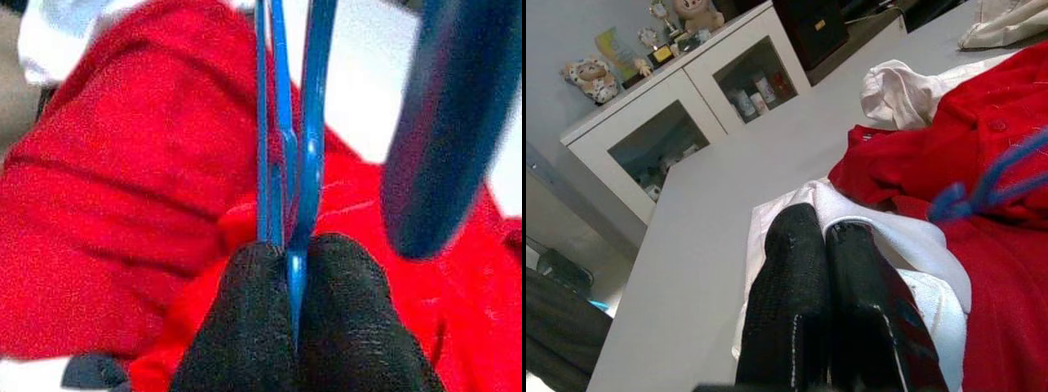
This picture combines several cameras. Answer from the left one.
(1) how far is the surface at (207, 158) from the surface at (225, 167) in real life
[centimetres] Just the number.
Solution: 1.0
(2) ok so the surface at (240, 362) and the surface at (225, 167), which one is further away from the camera in this shot
Solution: surface at (225, 167)
(3) Distance of the surface at (207, 158) from camera < 10cm?
Solution: no
(4) Is the surface at (82, 37) located more distant from the camera compared to the surface at (513, 79)?
Solution: yes
(5) Estimate the camera's range to the surface at (200, 79). [centimetres] Just the number.
Solution: 26.1
(6) What's the z-distance of the surface at (197, 7) from the camera in centimetres? Just the number.
Solution: 26.7
(7) Measure the surface at (82, 37) to the surface at (513, 79), straight line. [centimetres] Just the number.
Solution: 32.8
